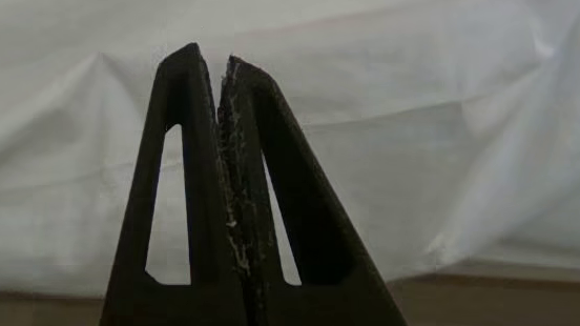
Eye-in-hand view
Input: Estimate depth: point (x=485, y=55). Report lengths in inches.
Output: 9.9 inches
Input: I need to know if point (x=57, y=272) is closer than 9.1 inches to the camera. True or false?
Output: false
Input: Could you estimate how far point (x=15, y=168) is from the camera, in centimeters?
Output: 29.2 centimeters
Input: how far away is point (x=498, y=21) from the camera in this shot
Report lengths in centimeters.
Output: 25.3 centimeters
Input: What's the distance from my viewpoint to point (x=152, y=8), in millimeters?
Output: 289 millimeters
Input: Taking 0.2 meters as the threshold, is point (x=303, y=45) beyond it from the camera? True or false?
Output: true
